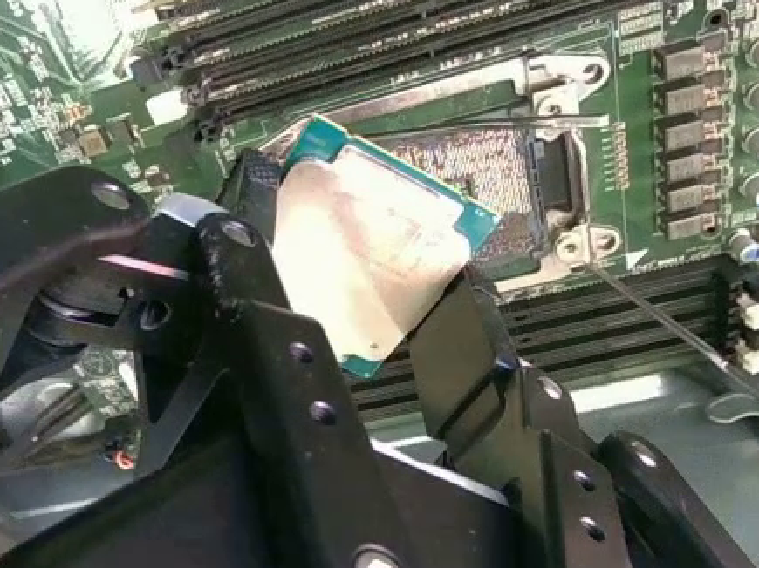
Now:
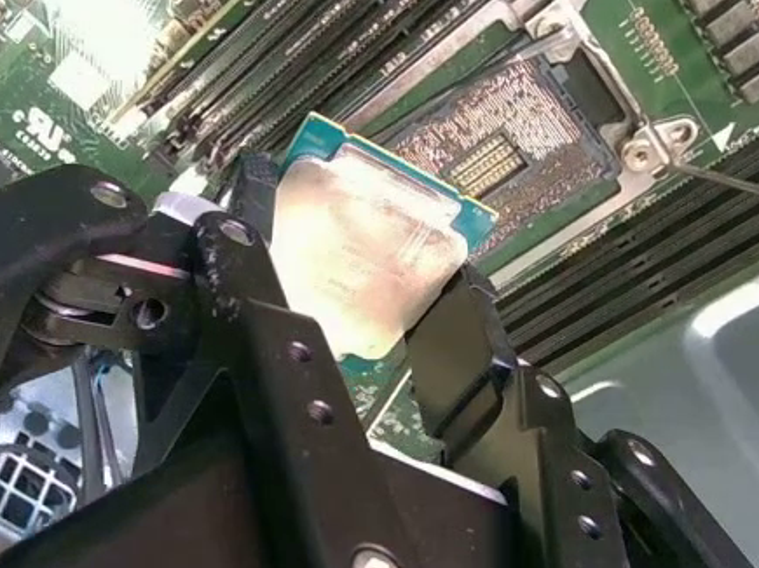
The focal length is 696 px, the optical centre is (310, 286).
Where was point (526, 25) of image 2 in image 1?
[532, 95]
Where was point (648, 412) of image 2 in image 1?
hidden
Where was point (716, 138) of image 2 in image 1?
[629, 257]
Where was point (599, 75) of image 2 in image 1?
[567, 165]
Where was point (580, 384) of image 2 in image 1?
hidden
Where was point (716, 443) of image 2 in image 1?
hidden
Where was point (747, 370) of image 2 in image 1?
hidden
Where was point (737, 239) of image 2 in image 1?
[608, 347]
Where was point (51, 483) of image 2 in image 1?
out of view
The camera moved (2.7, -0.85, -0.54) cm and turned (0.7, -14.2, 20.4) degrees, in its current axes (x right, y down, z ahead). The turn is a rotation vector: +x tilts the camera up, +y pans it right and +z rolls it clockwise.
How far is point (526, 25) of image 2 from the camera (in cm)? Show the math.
Same point in image 1: (532, 95)
Lens distortion: small
Without the rotation = (532, 95) rotated by (-0.7, 14.2, -20.4) degrees = (645, -20)
Parallax in x = 645 - 526 = 119 px
Pixels from centre = 645 - 310 = 335 px
Depth = (focal length · move right - pixels from centre · move ahead) / parallax = (696 · 2.7 - 335 · (-0.54)) / 119 = (1879.2 - (-180.9)) / 119 = 2060.1 / 119 = 17.3 cm
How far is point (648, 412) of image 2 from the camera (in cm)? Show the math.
Same point in image 1: hidden, so can't triangulate
Depth by eye ≈ 22.1 cm
